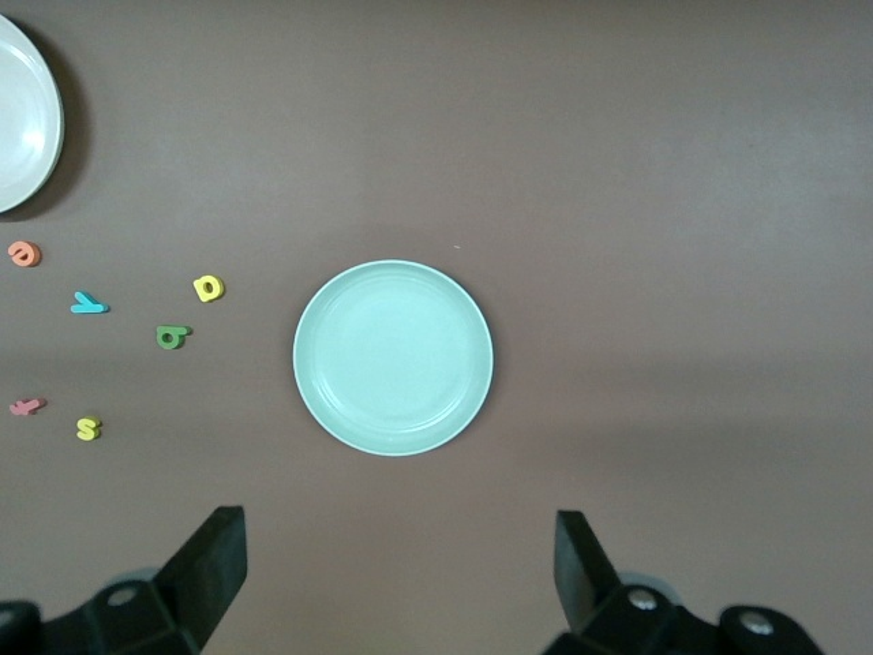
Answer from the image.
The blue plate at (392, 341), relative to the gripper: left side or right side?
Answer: Left.
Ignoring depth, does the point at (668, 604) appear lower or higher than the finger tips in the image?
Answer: Lower.
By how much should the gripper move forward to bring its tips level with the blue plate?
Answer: 38.0 centimeters.
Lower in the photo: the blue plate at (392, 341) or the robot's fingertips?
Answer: The robot's fingertips.
